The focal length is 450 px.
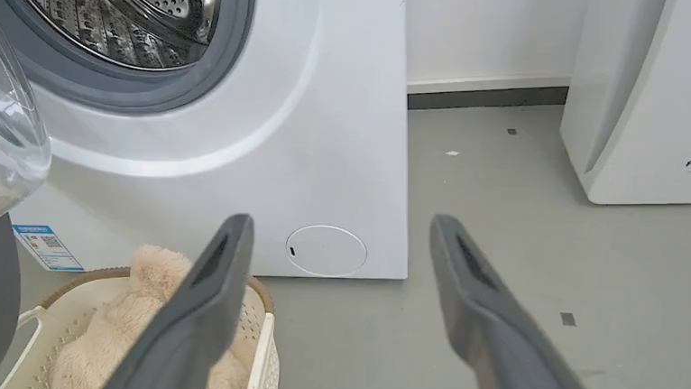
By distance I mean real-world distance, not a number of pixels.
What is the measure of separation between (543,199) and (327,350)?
45.8cm

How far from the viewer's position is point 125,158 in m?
0.551

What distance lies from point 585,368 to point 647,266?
0.206 m

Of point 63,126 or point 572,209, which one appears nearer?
point 63,126

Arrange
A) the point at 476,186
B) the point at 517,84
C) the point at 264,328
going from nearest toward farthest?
the point at 264,328 → the point at 476,186 → the point at 517,84

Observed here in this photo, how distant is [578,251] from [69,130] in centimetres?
73.2

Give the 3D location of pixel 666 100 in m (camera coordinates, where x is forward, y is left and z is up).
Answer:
(0.586, -0.420, 0.123)

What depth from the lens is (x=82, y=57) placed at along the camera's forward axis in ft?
1.749

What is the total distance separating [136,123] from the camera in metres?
0.517

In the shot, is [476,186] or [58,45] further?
[476,186]

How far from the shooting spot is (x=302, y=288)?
678 mm

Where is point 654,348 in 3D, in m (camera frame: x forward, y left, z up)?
(0.557, -0.390, -0.195)

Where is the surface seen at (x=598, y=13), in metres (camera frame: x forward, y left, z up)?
(0.666, -0.376, 0.270)

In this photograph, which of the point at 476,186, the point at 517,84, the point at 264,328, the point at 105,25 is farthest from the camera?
the point at 517,84

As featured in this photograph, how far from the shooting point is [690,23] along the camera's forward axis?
51.5 cm

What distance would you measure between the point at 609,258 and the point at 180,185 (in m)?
0.623

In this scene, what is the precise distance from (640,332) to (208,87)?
0.615 m

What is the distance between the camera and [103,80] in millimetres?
512

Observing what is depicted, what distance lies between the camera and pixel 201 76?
1.532 ft

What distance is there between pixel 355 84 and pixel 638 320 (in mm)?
491

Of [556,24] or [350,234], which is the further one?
[556,24]

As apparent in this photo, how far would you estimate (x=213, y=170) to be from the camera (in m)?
0.530

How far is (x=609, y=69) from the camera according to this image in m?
0.635
